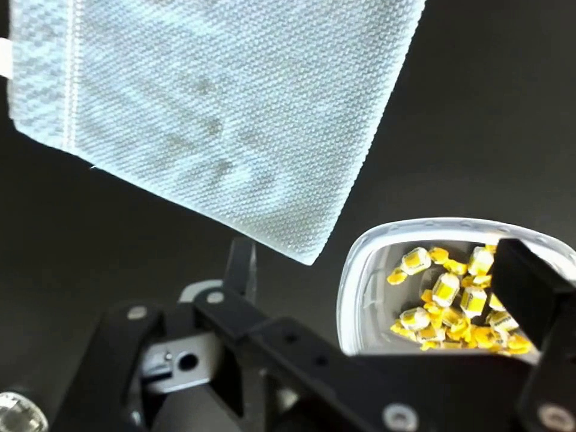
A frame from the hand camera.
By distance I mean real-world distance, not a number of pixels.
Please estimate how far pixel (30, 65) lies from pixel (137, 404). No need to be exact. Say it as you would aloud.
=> Four hundred twenty-two millimetres.
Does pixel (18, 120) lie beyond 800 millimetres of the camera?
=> No.
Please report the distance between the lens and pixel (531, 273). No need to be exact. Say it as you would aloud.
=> One hundred thirty-three millimetres.
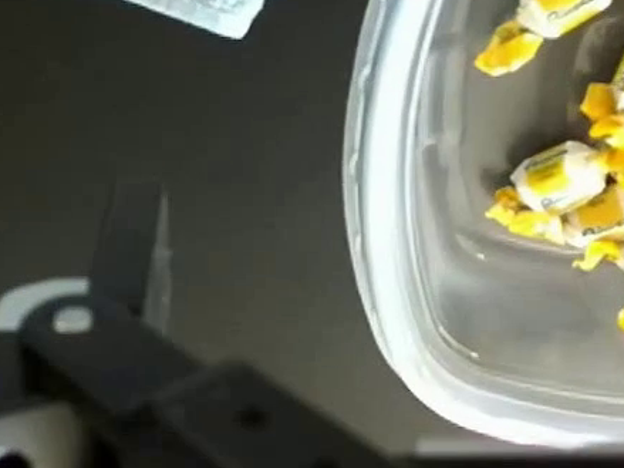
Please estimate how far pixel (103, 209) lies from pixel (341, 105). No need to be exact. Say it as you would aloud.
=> Eighty-five millimetres.
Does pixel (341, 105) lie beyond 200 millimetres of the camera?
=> Yes.
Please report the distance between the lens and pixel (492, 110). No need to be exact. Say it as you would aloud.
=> Three hundred six millimetres.
